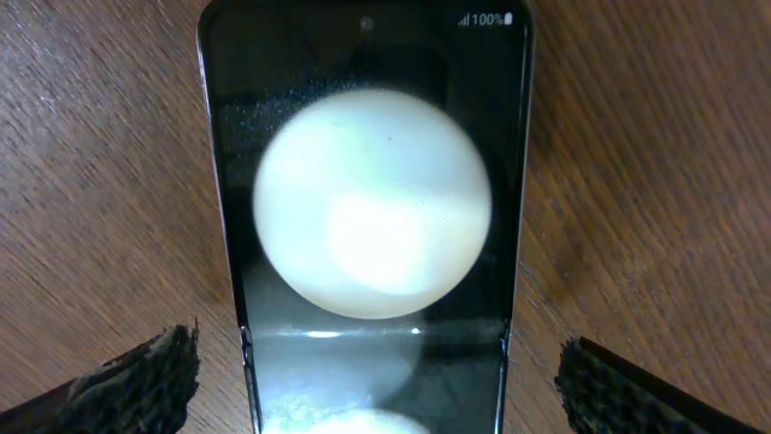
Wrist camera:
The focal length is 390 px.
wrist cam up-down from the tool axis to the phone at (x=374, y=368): down by 1.4 centimeters
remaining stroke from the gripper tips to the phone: 1.0 centimeters
